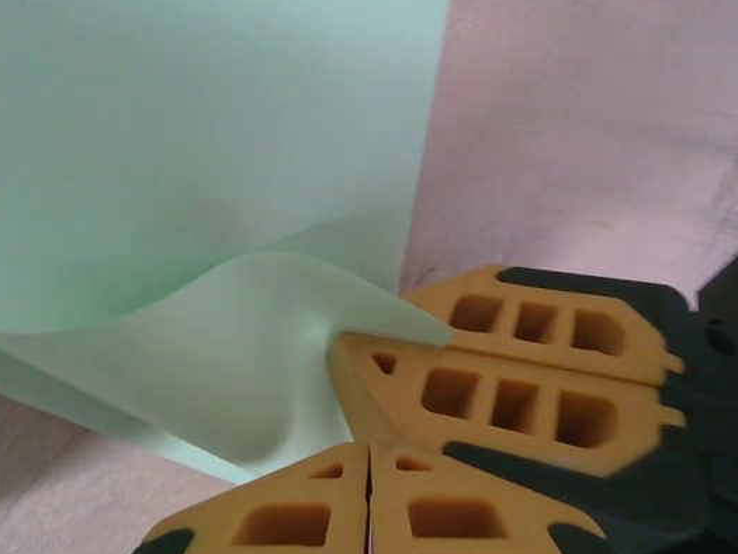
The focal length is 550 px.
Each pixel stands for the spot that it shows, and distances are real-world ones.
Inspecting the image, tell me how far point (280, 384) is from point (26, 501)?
1.80 inches

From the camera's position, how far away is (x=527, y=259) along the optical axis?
0.600 feet

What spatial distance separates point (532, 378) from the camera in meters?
0.101

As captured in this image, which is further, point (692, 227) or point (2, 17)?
point (692, 227)

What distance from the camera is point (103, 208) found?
7.7 cm

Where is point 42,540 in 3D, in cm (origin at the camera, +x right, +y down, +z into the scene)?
(-5.4, 4.3, 9.0)

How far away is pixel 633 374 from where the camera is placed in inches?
3.91

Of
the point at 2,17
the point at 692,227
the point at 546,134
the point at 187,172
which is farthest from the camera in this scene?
the point at 692,227

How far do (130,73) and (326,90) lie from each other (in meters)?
0.036

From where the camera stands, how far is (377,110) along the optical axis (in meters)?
0.108

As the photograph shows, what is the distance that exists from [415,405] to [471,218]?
0.065 m

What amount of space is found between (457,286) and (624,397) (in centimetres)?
4.0

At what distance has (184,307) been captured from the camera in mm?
89

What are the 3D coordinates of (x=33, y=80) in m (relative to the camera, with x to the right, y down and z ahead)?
(-0.041, -0.024, 0.065)

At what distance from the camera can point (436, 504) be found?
72mm

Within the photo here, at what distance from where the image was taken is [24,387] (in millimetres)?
78

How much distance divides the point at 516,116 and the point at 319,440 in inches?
3.80

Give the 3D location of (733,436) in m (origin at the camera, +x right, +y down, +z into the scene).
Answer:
(0.059, 0.026, 0.090)

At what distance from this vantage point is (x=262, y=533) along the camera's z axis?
0.073m

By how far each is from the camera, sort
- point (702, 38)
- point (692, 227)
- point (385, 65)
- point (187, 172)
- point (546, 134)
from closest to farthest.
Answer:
point (187, 172) → point (385, 65) → point (546, 134) → point (702, 38) → point (692, 227)

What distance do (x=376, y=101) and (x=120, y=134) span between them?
51 mm

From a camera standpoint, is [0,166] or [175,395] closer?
[0,166]

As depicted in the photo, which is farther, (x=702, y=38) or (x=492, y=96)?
(x=702, y=38)
